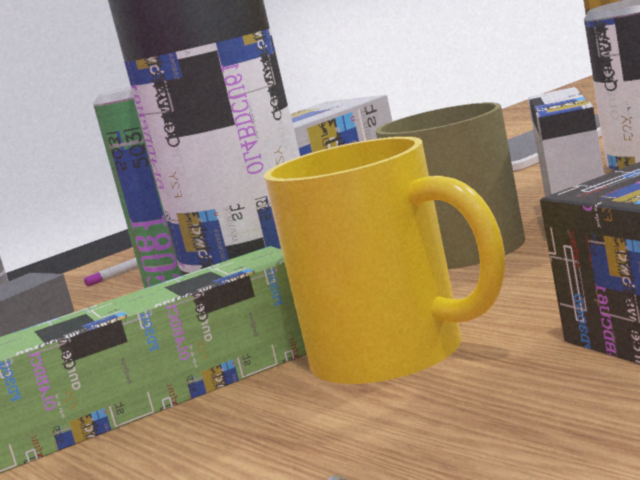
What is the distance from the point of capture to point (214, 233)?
1.644 feet

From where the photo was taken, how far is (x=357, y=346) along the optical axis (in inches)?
16.80

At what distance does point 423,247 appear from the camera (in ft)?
1.397

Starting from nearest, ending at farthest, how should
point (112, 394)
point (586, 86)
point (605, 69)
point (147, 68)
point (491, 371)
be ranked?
point (491, 371), point (112, 394), point (147, 68), point (605, 69), point (586, 86)

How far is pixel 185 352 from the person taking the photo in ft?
1.487

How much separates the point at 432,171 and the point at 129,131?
166 mm

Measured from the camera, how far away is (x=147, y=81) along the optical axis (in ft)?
1.608

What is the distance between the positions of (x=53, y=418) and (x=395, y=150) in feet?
0.628

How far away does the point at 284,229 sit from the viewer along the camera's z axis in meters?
0.431

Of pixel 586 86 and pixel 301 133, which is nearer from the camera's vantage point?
pixel 301 133

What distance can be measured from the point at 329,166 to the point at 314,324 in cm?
8.1

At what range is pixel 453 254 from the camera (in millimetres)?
558

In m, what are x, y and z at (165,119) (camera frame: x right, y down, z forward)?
(-0.075, -0.059, 0.492)

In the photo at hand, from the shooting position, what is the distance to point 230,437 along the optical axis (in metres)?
0.408

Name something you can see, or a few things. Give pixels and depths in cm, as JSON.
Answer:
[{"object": "mug", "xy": [377, 258], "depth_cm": 41.6}]

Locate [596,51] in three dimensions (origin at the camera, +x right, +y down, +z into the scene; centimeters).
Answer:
(18.0, -12.3, 65.8)

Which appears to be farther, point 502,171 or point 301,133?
point 301,133

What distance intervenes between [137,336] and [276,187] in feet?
0.298
